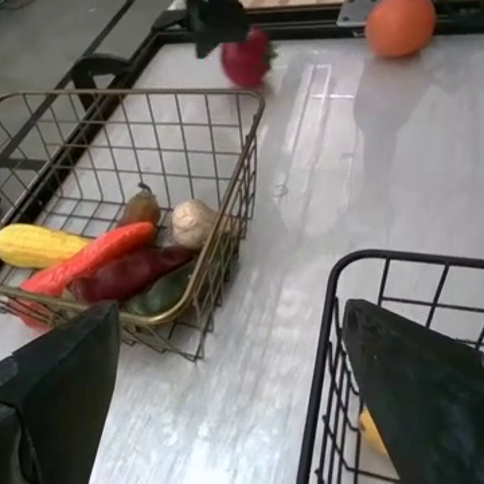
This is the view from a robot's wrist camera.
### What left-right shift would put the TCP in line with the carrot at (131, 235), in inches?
left 2.5 inches

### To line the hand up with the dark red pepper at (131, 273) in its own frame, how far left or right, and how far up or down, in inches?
left 2.3 inches; down 3.3 inches

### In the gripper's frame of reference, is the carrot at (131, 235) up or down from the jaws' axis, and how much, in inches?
down 2.6 inches

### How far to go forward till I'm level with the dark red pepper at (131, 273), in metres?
around 0.224 metres

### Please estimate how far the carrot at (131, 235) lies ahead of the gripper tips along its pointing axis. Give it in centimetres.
around 26.3 centimetres

